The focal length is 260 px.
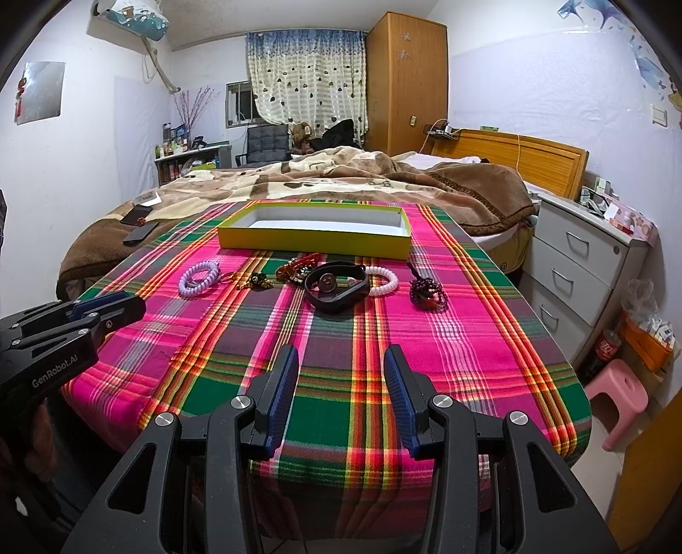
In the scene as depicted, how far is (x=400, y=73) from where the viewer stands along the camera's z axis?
1.608m

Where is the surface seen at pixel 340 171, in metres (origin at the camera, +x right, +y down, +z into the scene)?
(0.008, -0.573, 1.236)

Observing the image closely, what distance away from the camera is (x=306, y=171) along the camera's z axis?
138.6 cm

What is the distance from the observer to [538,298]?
0.767 m

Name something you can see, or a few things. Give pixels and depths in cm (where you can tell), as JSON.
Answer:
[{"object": "pink stool", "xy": [620, 401]}, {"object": "brown blanket", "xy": [341, 179]}, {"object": "heart-print curtain", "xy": [307, 76], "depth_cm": 212.0}, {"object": "tall wooden wardrobe", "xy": [406, 80], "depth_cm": 164.9}]

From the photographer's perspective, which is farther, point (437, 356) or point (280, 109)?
point (280, 109)

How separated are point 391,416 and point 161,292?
0.287m

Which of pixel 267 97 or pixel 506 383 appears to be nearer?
pixel 506 383

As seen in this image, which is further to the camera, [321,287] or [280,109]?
[280,109]

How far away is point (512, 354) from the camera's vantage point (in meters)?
0.190

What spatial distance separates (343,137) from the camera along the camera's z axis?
2.460 m

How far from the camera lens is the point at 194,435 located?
62 millimetres

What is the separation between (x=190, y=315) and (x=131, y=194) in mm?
2259

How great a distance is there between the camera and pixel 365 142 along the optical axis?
254.2 cm

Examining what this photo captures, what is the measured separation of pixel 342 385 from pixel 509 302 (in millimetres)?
218

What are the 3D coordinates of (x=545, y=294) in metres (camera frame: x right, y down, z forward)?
(0.746, 0.032, 0.732)

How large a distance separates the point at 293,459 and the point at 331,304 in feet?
0.464

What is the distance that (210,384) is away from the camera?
165 millimetres
